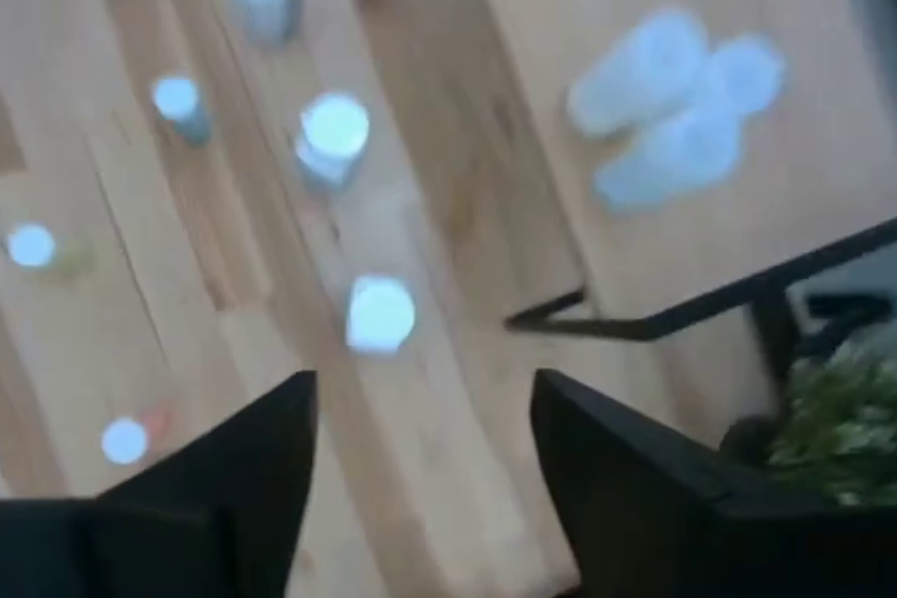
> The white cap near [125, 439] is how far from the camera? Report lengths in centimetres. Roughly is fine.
about 33 cm
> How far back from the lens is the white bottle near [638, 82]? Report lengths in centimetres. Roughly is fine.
about 23 cm
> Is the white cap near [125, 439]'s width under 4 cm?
yes
